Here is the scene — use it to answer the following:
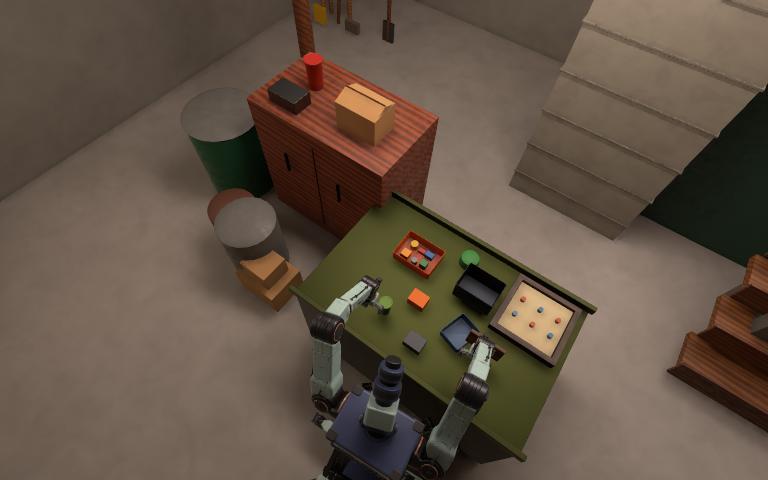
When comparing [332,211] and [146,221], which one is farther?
[146,221]

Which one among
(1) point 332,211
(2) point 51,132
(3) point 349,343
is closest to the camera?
(3) point 349,343

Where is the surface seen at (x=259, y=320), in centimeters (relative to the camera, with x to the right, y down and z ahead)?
(-88.2, 57.0, 291.3)

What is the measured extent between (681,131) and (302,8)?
2439 millimetres

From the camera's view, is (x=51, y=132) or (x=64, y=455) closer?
(x=64, y=455)

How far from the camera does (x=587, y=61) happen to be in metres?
2.49

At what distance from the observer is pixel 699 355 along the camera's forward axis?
2696 millimetres

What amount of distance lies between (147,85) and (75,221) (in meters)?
1.46

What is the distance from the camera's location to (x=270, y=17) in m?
4.66

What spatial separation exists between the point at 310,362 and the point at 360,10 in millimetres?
4208

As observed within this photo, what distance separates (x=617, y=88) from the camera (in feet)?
8.19

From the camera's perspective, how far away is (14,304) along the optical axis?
9.571 ft

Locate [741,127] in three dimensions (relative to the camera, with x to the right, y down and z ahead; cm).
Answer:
(226.4, -71.2, 260.4)

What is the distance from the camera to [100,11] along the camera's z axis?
3245 millimetres

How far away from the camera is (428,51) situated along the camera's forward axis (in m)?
4.58

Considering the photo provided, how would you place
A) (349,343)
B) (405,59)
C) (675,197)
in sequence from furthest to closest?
1. (405,59)
2. (675,197)
3. (349,343)

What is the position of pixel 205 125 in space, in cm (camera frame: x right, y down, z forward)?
(-124.2, -79.7, 286.2)

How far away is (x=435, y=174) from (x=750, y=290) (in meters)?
2.29

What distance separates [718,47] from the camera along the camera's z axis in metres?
2.07

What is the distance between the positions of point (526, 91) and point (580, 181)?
1.59m

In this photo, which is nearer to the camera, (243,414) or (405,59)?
(243,414)

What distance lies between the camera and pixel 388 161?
2.33 meters

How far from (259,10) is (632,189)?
4102 mm
